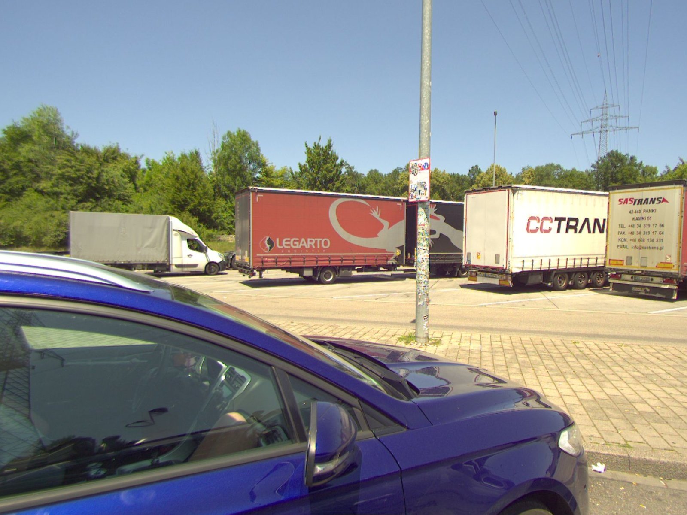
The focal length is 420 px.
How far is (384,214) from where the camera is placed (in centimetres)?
2047

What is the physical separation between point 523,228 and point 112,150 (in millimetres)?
43971

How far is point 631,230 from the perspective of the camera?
14.9 m

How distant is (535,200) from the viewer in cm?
1607

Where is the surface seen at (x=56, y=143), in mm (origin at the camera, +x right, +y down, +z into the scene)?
(-31124, -11832, 47843)

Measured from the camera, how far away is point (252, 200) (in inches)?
691

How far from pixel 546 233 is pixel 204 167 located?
128 ft

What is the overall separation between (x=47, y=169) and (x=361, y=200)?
106 feet

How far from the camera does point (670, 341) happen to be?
632 centimetres

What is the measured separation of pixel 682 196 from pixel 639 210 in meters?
1.32

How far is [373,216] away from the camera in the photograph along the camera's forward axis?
66.2ft

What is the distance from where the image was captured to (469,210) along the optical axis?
678 inches

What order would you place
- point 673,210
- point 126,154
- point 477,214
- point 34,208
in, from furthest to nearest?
point 126,154
point 34,208
point 477,214
point 673,210

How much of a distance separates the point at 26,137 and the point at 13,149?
5.57 ft

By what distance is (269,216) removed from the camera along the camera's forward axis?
17886 millimetres

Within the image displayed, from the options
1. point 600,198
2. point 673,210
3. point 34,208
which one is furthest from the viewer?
point 34,208

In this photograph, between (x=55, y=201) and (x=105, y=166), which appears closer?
(x=55, y=201)

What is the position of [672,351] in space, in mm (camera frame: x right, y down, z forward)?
(4736, 1299, 5823)

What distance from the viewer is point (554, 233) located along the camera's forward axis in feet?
54.9

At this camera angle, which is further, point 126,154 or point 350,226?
point 126,154

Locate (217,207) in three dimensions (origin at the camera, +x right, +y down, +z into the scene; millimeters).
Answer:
(-12232, -4697, 42160)

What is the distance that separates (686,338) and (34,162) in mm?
56257

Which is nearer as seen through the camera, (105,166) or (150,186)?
(105,166)
